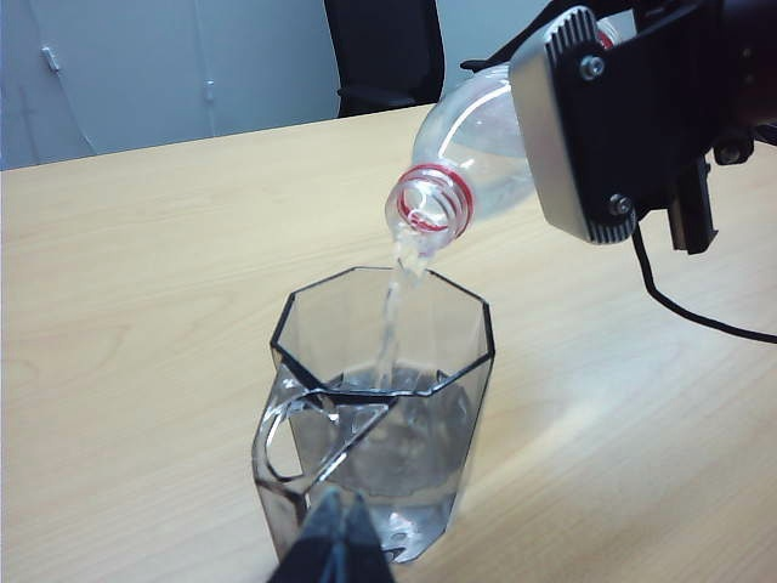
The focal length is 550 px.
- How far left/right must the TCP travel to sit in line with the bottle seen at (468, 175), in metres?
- right: 0.03 m
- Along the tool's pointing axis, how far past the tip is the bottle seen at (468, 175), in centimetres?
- 15 cm
